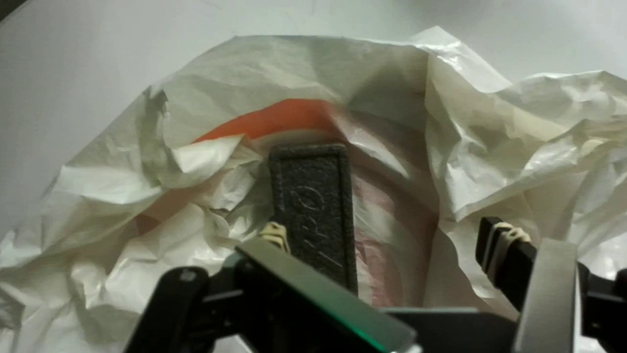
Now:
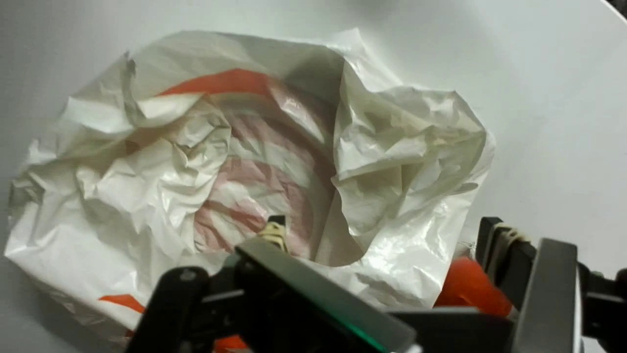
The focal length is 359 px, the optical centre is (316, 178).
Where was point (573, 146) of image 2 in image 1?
out of view
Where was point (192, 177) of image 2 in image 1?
hidden
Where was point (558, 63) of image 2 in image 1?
out of view
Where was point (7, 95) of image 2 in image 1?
out of view
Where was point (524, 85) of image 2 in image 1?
out of view
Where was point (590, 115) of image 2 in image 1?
out of view
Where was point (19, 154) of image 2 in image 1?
out of view
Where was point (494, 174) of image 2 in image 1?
out of view
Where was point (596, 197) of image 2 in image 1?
out of view
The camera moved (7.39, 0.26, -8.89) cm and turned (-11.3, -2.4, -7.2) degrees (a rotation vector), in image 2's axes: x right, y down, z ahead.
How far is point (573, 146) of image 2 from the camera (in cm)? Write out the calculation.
Same point in image 1: out of view, so can't triangulate
Depth by eye ≈ 31.1 cm
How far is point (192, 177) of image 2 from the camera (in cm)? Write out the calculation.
Same point in image 1: hidden, so can't triangulate
Depth by eye ≈ 33.7 cm
